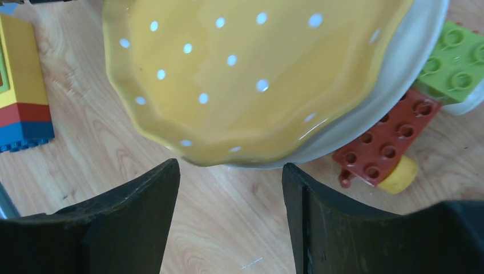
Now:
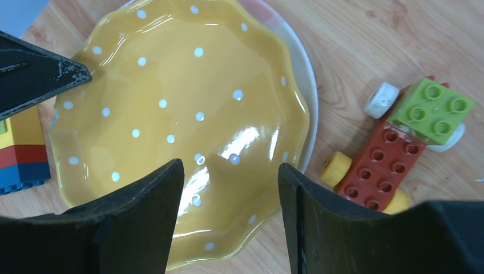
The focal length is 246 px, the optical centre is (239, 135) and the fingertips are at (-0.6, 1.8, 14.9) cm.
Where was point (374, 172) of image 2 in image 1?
[376, 135]
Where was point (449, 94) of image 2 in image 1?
[475, 39]
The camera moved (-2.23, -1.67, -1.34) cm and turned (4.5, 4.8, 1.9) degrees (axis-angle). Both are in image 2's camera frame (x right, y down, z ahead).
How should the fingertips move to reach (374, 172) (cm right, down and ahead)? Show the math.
Match in image 1: (376, 135)
Lens distortion: small
With the camera's turn undone = (376, 135) rotated by (-4.5, -4.8, -1.9) degrees = (351, 150)
Disparity in x = 351 − 374 = -23 px
Pixels from centre = 351 − 239 = 112 px
Depth = (focal length × move right − pixels from centre × move ahead) / disparity = (246 × (-2.23) − 112 × (-1.34)) / (-23) = (-548.58 − (-150.08)) / (-23) = -398.5 / (-23) = 17.3 cm
Right of the camera = (x − centre x) × depth / focal length = (374 − 239) × 17.3 / 246 = 9.5 cm
Down from the camera = (y − centre y) × depth / focal length = (172 − 135) × 17.3 / 246 = 2.6 cm
Offset = (right, down, depth) − fingertips = (9.5, 2.6, 17.3) − (-0.6, 1.8, 14.9) = (10.1, 0.8, 2.4) cm
Would the fingertips close on that exact spot? no
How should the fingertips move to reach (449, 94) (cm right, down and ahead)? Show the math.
Match in image 1: (475, 39)
Lens distortion: small
With the camera's turn undone = (475, 39) rotated by (-4.5, -4.8, -1.9) degrees = (430, 60)
Disparity in y = 60 − 94 = -34 px
Pixels from centre = 60 − 135 = -75 px
Depth = (focal length × move down − pixels from centre × move ahead) / disparity = (246 × (-1.67) − (-75) × (-1.34)) / (-34) = (-410.82 − 100.5) / (-34) = -511.32 / (-34) = 15.0 cm
Right of the camera ≈ 13.0 cm
Down from the camera ≈ -2.5 cm
Offset = (right, down, depth) − fingertips = (13.0, -2.5, 15.0) − (-0.6, 1.8, 14.9) = (13.6, -4.3, 0.1) cm
Would the fingertips close on that exact spot? no
